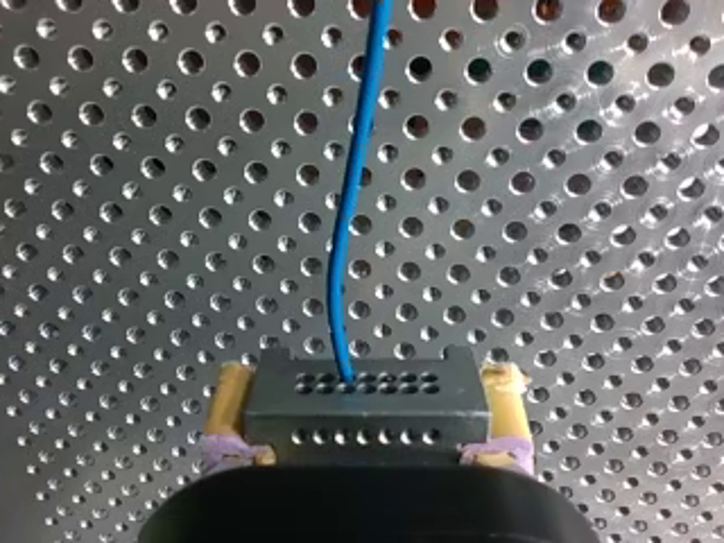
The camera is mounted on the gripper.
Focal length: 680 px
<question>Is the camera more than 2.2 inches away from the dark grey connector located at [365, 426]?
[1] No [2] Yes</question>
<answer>2</answer>
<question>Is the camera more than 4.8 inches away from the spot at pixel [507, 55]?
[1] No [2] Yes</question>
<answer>2</answer>
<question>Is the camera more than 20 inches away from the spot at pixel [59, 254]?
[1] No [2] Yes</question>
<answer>1</answer>
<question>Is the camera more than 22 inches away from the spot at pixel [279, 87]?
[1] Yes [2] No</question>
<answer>2</answer>
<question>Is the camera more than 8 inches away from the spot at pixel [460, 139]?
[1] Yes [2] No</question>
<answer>1</answer>
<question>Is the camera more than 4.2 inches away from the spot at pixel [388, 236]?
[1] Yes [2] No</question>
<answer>1</answer>
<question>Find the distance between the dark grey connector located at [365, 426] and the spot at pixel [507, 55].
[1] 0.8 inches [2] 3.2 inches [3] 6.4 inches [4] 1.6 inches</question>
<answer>3</answer>
